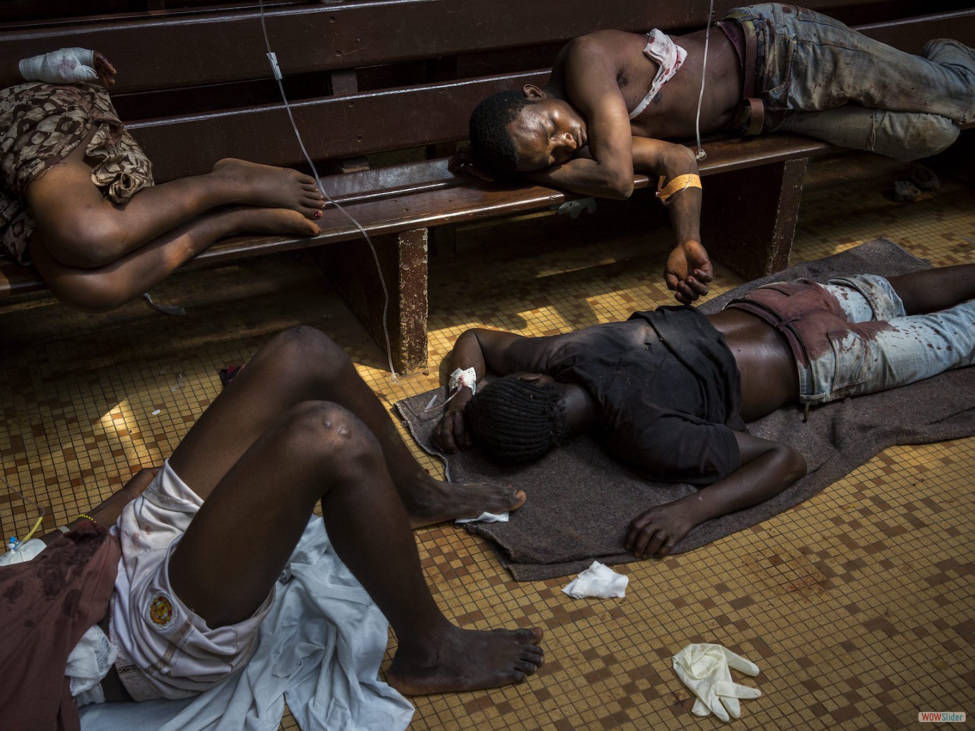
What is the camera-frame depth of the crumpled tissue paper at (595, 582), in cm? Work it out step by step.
Edge pixels: (562, 588), (626, 588)
Actual size across the line of sight ≈ 16.9 cm
Apparent size = 626 - 562 = 64 px
Focal length ≈ 920 px
Distance = focal length × actual size / apparent size = 920 × 16.9 / 64 = 242.9 cm
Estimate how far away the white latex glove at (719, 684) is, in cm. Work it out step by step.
Edge pixels: (673, 669), (759, 669)
Actual size across the line of sight ≈ 20.3 cm
Apparent size = 759 - 673 = 86 px
Distance = focal length × actual size / apparent size = 920 × 20.3 / 86 = 217.2 cm
